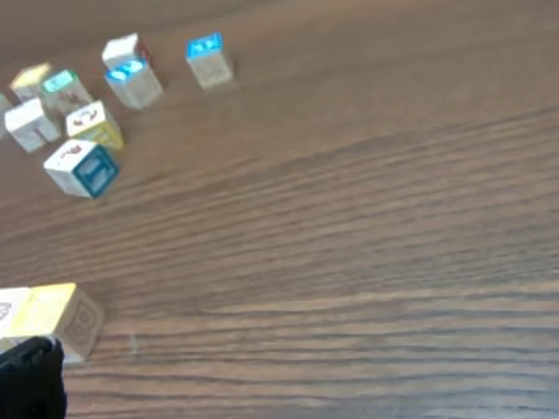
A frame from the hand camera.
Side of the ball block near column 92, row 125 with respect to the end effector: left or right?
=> left
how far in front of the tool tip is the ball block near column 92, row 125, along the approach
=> 306 mm
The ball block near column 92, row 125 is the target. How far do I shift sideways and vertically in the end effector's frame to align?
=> left by 195 mm, down by 61 mm
